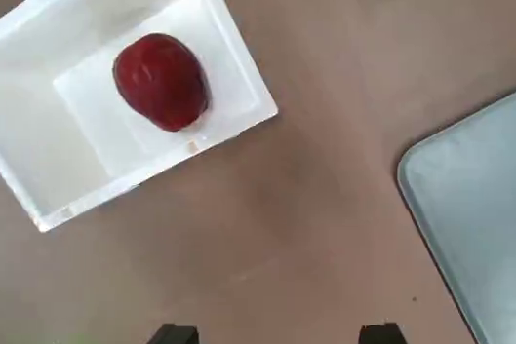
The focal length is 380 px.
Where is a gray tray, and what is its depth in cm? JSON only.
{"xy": [509, 191], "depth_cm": 38.4}
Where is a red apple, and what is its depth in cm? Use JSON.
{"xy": [160, 79], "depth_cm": 32.3}
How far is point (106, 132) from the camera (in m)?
0.417
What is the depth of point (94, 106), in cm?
40.9
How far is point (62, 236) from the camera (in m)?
0.469
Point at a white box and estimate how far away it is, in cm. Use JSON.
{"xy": [71, 147], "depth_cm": 39.7}
